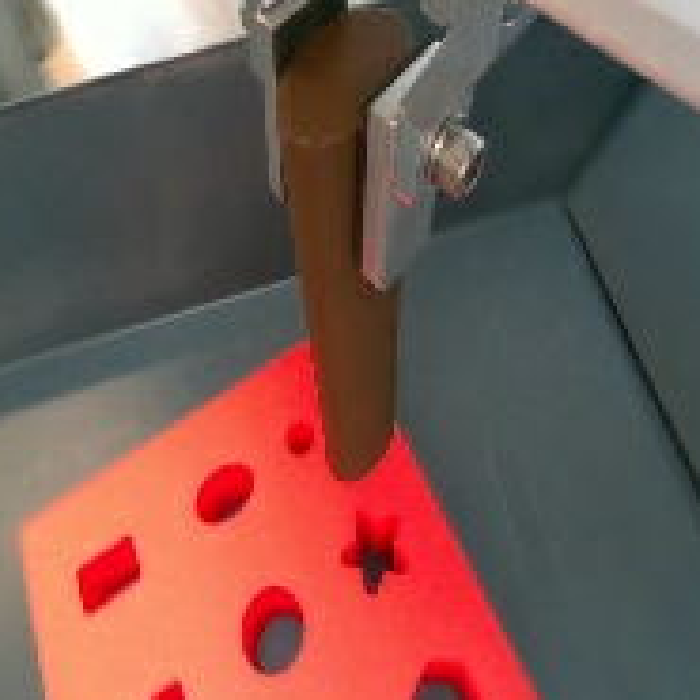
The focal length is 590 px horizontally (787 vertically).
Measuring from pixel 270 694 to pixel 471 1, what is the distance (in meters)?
0.28

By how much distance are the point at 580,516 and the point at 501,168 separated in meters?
0.21

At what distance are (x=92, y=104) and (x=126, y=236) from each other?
0.256 feet

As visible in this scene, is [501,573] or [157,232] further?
[157,232]

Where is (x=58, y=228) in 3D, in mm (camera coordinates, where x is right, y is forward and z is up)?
(-209, 408, 65)

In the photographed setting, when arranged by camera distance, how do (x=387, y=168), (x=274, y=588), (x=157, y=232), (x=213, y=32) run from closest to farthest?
(x=387, y=168) < (x=274, y=588) < (x=157, y=232) < (x=213, y=32)

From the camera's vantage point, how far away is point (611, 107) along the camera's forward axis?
46.1 cm

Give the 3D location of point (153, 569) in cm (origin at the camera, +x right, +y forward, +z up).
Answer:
(-11.5, 34.0, -9.6)

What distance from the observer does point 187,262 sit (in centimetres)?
45.0

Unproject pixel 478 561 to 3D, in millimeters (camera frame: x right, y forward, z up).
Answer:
(82, 387, -102)

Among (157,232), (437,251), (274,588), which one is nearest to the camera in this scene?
(274,588)

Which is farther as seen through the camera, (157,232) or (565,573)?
(157,232)

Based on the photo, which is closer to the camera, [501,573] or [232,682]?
[232,682]

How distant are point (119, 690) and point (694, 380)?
1.258 feet

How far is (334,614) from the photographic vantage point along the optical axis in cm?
32.7

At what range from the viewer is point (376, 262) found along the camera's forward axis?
13.7 centimetres

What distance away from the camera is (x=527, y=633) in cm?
36.9

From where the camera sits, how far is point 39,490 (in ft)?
1.35

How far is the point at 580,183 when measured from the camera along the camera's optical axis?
1.598 feet

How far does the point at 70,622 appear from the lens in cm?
32.8

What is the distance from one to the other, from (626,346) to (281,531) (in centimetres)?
27.6

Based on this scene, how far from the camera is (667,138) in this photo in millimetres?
427

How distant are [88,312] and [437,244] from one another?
282 mm
